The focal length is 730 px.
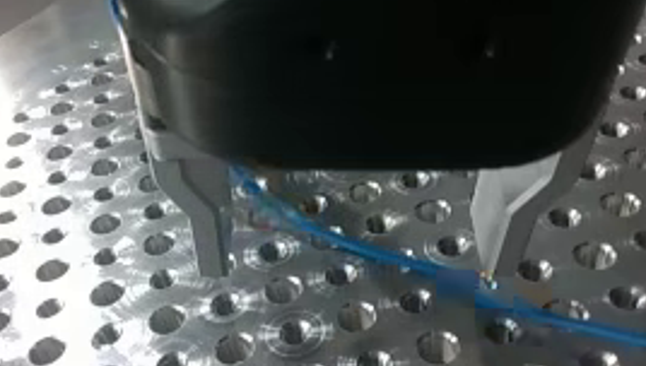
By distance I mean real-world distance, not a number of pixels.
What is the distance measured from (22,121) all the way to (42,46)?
0.183 ft

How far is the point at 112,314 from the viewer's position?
0.17m

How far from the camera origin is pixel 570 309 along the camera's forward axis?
0.523 feet

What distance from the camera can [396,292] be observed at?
0.17 m

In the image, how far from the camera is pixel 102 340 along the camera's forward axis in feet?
0.56

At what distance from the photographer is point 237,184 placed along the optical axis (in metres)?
0.21

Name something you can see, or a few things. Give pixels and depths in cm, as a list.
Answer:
- desk [22, 321]: 17.7 cm

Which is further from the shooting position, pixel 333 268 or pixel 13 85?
pixel 13 85

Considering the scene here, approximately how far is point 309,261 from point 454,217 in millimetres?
39

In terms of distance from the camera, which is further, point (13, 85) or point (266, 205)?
point (13, 85)

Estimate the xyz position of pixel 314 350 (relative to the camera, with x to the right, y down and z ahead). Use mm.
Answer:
(-2, 37, 159)

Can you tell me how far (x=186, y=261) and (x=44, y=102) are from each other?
10.9 centimetres

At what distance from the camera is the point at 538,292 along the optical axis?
16.4 centimetres

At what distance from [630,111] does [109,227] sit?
150 millimetres

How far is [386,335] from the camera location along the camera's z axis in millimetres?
159

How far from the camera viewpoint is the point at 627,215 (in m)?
0.18

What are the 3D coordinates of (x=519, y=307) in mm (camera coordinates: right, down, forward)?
(43, 27, 161)

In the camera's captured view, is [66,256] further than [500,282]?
Yes
